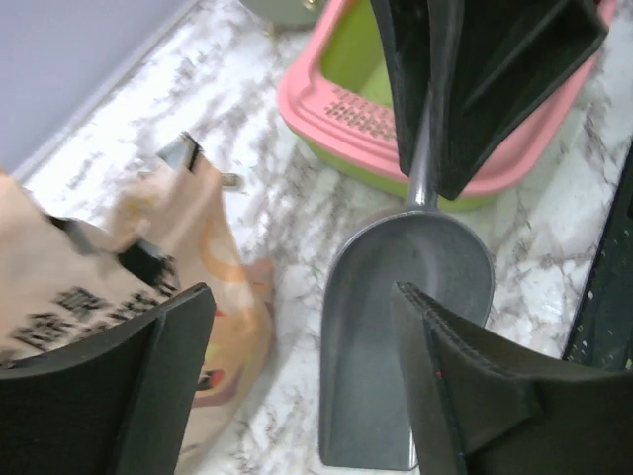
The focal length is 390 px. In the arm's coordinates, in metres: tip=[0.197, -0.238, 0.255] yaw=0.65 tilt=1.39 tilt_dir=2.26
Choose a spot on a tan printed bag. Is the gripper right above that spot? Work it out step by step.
Tan printed bag: at (172, 228)
Where the gripper would land: (322, 327)
Offset right in the image ≈ -0.103 m
Offset up in the image ≈ 0.079 m
Image right, in the arm's axes = (cos(yaw), sin(yaw)) = (cos(0.65), sin(0.65)) = (0.796, 0.605)
Image up, in the arm's axes = (-sin(yaw), cos(yaw)) = (-0.605, 0.796)
Move = offset right × image right + offset up × image up = -0.103 × (0.796, 0.605) + 0.079 × (-0.605, 0.796) = (-0.130, 0.001) m
Goal = tip + move = (0.197, -0.238) + (-0.130, 0.001) = (0.067, -0.237) m
Distance to move = √((-0.130)² + 0.001²) = 0.130 m
Lined up (within 0.02 m)? 0.130 ≥ 0.02, so no
